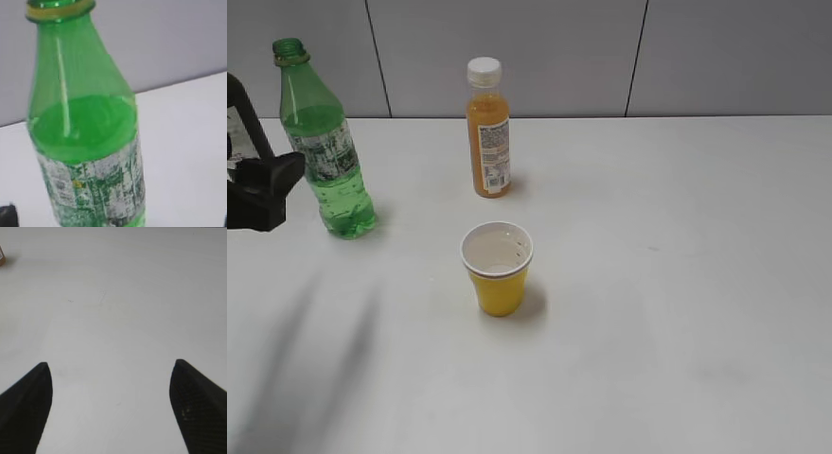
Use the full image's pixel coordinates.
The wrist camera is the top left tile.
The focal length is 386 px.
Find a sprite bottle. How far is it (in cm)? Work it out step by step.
Position in the image: (87, 151)
Edge pixels: (31, 139), (138, 128)
Size in the image = √((138 - 31)² + (139 - 128)²) = 108 px
Actual size ≈ 6.1 cm
Distance = focal length × actual size / size in the image = 386 × 6.1 / 108 = 21.8 cm
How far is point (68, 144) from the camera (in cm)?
20.2
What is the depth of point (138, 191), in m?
0.245
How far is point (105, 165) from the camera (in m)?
0.211
